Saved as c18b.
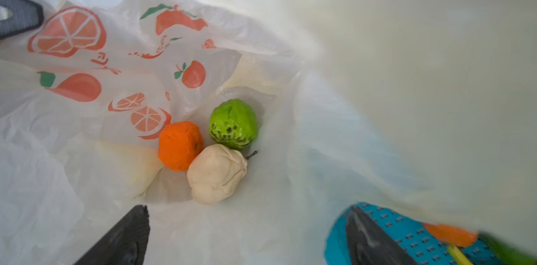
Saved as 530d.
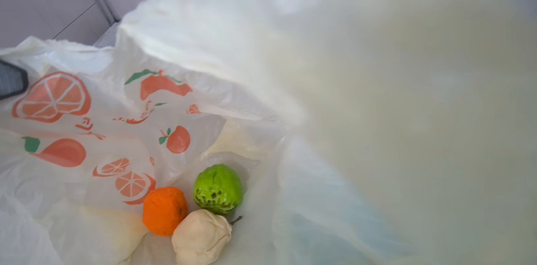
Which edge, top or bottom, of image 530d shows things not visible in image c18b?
top
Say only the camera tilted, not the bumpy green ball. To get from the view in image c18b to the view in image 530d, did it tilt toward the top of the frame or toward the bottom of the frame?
toward the top of the frame
